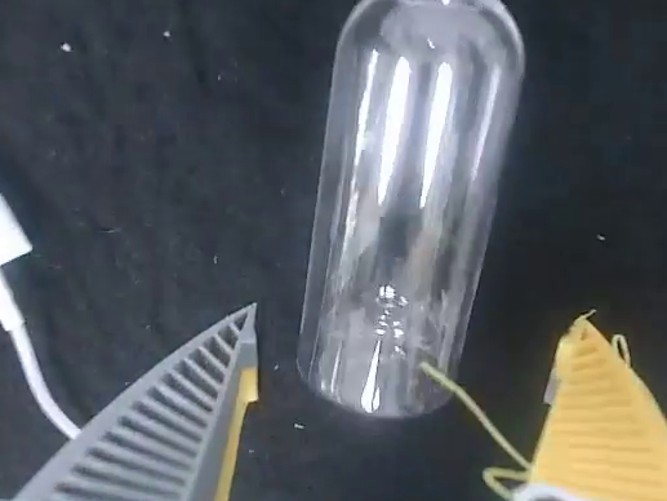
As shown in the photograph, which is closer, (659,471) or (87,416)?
(659,471)

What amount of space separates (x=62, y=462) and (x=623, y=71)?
17.2cm

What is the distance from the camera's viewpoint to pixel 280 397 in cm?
19.3

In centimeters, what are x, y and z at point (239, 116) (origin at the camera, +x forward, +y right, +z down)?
(17.4, -2.8, -4.0)

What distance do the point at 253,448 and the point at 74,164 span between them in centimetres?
10.7

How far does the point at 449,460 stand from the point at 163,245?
0.388ft

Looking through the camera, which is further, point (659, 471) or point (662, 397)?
point (662, 397)

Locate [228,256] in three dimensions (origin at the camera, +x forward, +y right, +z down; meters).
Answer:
(0.183, -0.033, 0.002)

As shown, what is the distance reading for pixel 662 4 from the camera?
0.167 m

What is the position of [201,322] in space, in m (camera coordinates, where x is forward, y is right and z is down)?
(0.187, -0.042, 0.023)

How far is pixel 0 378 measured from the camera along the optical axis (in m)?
0.189

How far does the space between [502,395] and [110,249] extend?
0.439ft

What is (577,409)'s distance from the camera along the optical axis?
0.327 ft

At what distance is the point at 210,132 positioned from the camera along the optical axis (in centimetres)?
17.5

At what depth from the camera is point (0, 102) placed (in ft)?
0.566

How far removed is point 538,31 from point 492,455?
0.444 feet

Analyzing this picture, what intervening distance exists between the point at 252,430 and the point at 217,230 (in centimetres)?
6.8

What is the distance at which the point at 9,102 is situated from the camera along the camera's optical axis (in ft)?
0.566

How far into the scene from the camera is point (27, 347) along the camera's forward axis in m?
0.187

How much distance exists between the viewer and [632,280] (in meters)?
0.183
